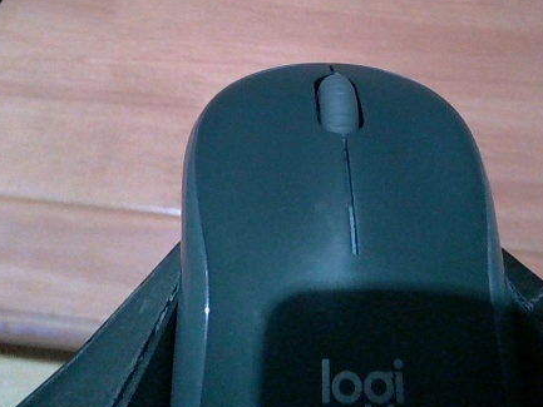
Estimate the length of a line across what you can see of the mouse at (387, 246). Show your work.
Real size ≈ 5.1 cm
Opposite edges: (181, 248), (500, 246)
Size in pixels = sqrt((500 - 181)^2 + (248 - 246)^2) = 319 px
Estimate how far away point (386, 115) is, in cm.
9.1
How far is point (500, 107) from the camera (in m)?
0.218
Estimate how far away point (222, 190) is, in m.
0.081
